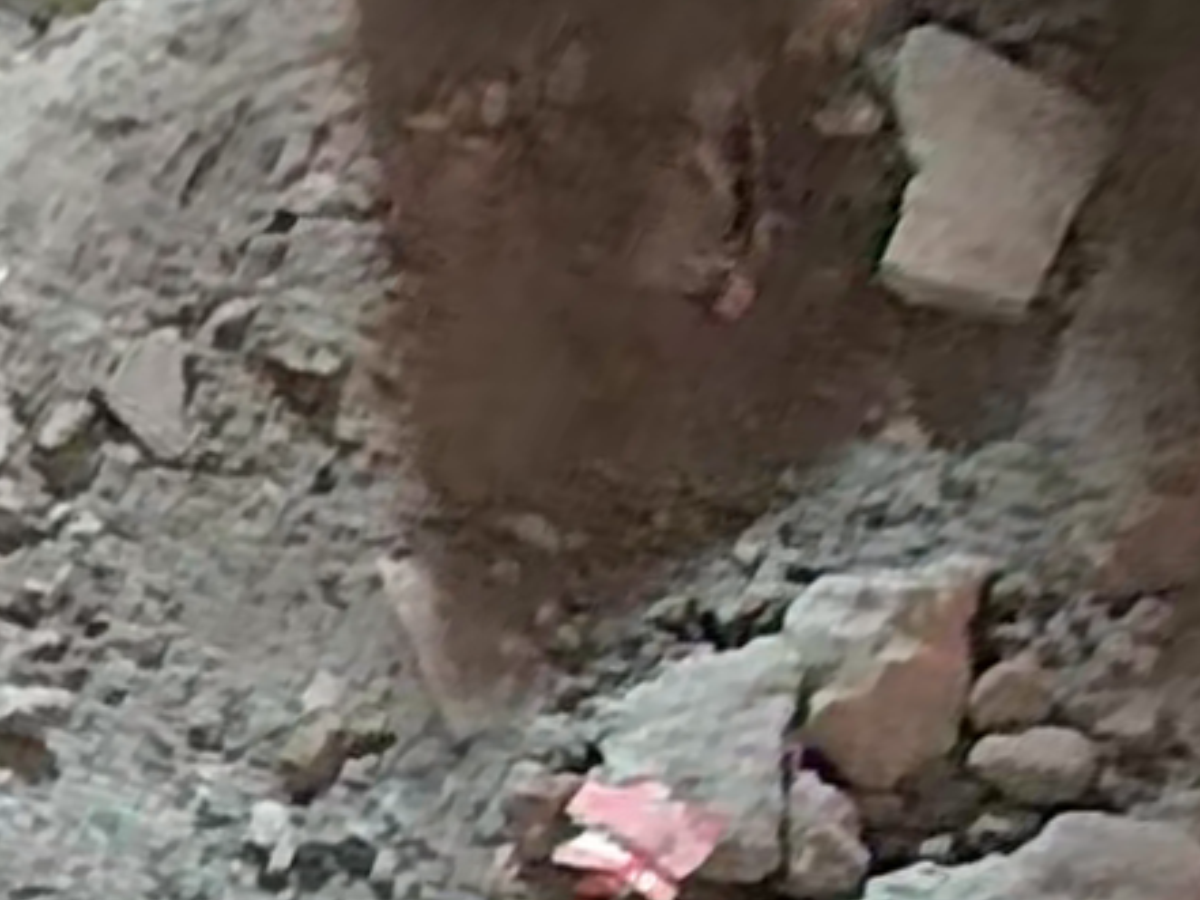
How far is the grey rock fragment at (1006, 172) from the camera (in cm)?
76.2
